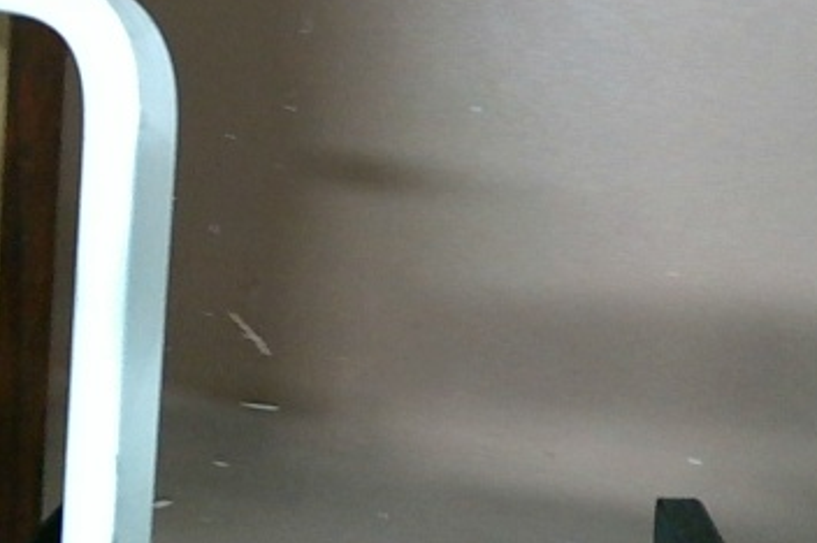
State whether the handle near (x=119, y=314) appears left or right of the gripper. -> Left.
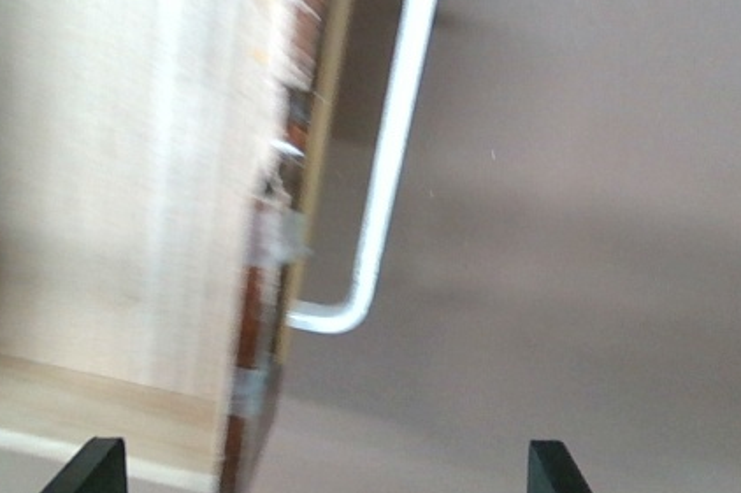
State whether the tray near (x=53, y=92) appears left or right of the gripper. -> Left.
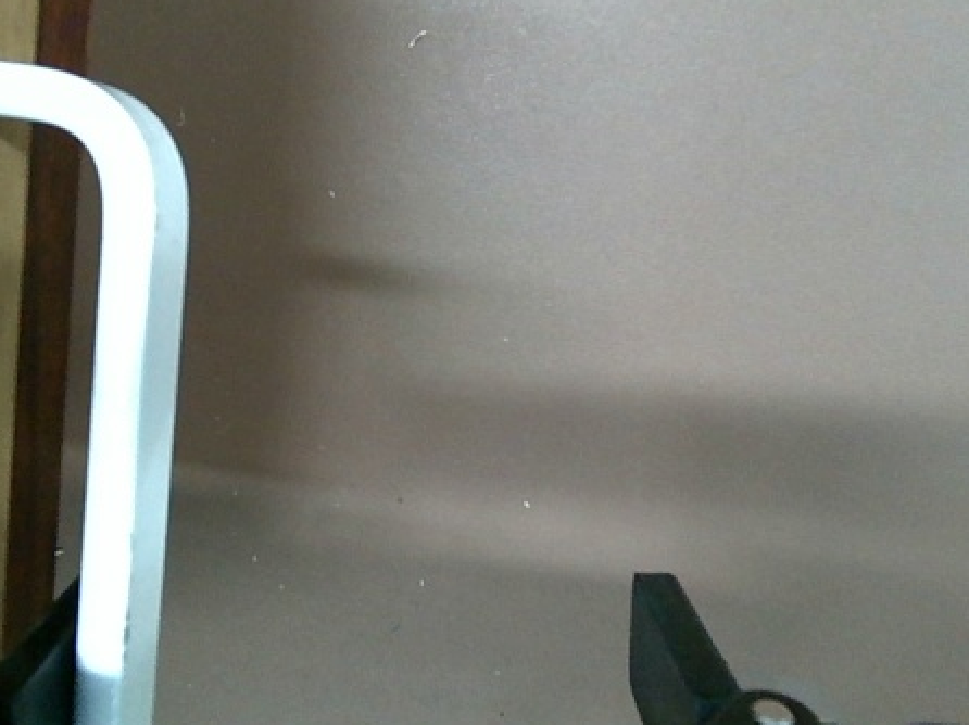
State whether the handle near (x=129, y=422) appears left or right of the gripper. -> Left.
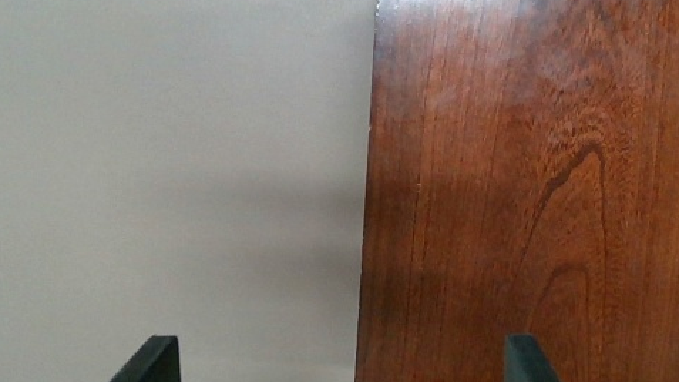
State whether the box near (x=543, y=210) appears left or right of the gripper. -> Right.
